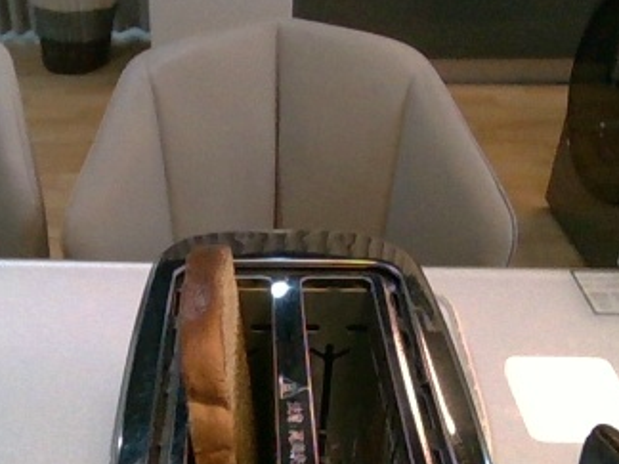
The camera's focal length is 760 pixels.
<question>What's the length of the vector from the light brown wholemeal bread slice seen at (214, 365) to point (146, 398), in cm?</question>
<answer>4.3 cm</answer>
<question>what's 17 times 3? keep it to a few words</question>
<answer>it's 51</answer>
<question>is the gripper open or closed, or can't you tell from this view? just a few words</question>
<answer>can't tell from this view</answer>
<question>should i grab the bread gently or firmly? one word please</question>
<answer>gently</answer>
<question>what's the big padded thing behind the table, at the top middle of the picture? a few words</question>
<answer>a beige-grey chair</answer>
